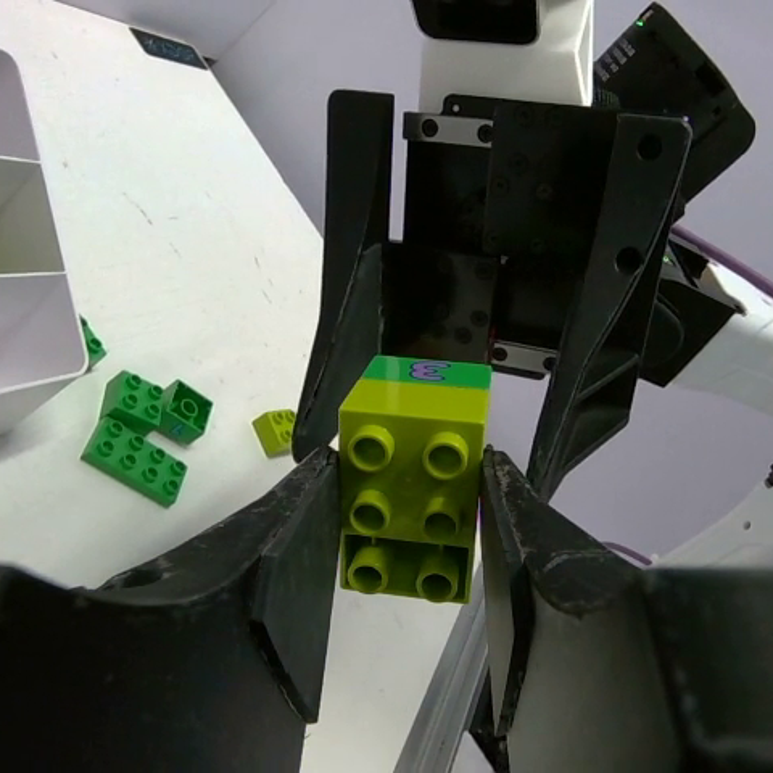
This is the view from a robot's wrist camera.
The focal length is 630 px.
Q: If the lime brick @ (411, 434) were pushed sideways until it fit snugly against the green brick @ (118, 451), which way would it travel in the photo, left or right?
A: Left
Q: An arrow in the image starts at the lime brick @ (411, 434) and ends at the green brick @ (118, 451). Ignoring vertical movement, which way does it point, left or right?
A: Left
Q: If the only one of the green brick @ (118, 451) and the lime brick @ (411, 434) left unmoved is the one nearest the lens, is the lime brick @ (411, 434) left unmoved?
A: Yes
